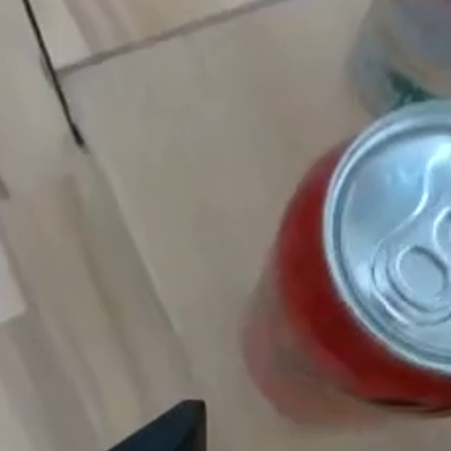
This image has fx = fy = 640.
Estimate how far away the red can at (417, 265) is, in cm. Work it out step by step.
Physical span ≈ 6.0 cm
Edge pixels: (406, 108), (429, 415)
Apparent span = √((429 - 406)² + (415 - 108)²) = 308 px
Distance from the camera = focal length × physical span / apparent span = 640 × 6.0 / 308 = 12.5 cm
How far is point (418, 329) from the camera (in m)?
0.115
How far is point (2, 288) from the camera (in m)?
0.271
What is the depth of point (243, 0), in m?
0.316
